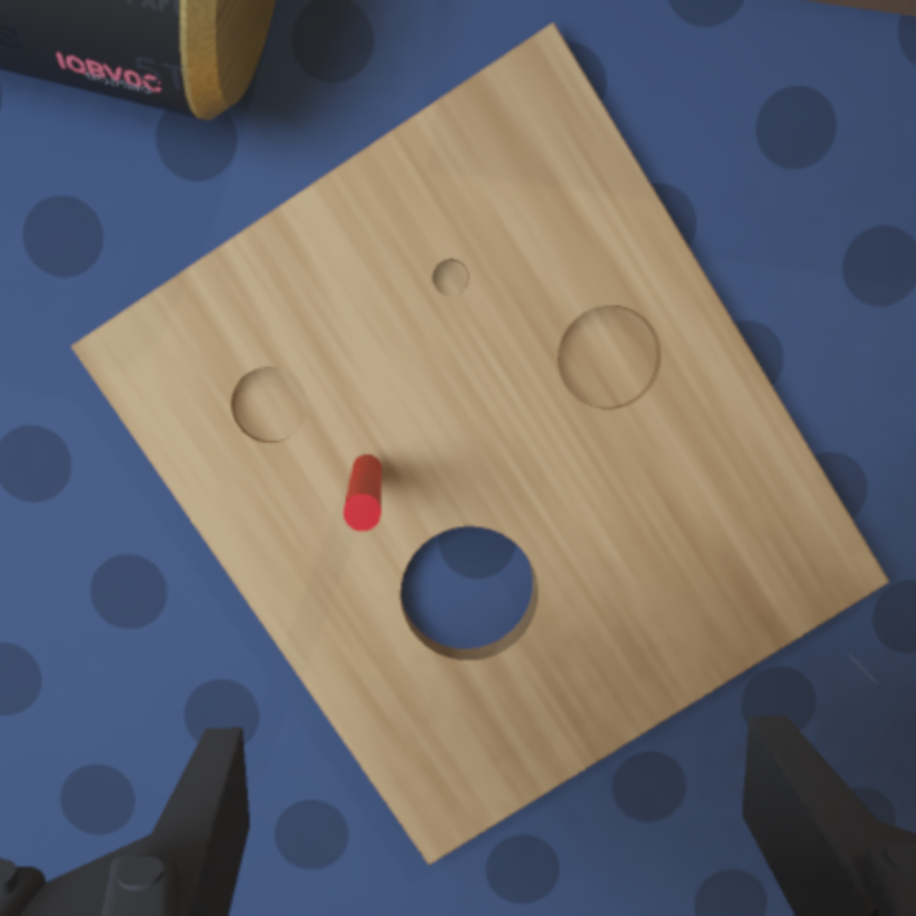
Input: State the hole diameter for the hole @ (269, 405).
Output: ~1.7 cm
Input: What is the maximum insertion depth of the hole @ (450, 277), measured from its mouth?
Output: ~0.4 cm
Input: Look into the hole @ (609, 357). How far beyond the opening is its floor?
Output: ~0.4 cm
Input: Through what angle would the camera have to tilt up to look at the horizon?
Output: ~81°
